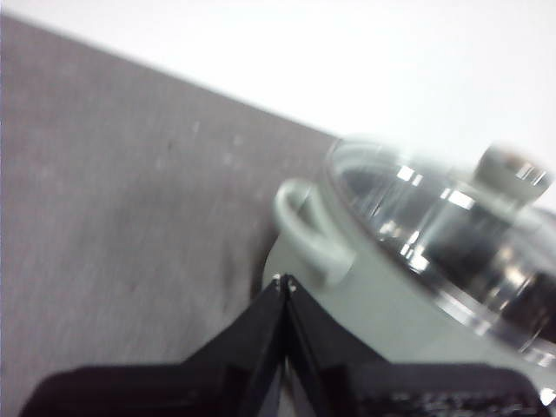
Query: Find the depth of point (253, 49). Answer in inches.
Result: 28.0 inches
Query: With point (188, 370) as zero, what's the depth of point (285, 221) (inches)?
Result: 7.0 inches
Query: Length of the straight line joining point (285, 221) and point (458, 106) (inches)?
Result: 28.3 inches
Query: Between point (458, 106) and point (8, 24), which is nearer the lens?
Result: Point (8, 24)
